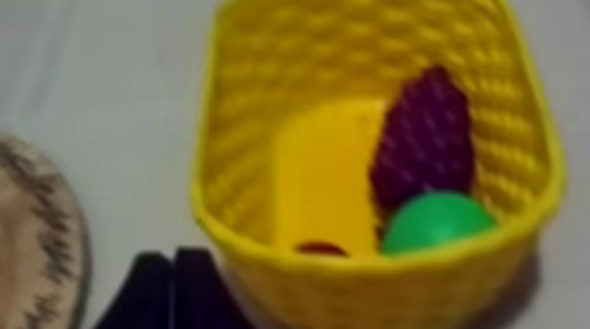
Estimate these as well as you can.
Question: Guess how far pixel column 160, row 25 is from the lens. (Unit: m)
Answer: 0.617 m

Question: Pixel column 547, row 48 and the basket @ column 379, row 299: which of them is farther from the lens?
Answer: Pixel column 547, row 48

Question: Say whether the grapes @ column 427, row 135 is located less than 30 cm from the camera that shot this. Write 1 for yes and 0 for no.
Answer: 0

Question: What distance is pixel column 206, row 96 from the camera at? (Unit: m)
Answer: 0.391 m

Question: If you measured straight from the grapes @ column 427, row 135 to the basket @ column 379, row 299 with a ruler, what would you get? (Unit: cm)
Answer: 13.5 cm

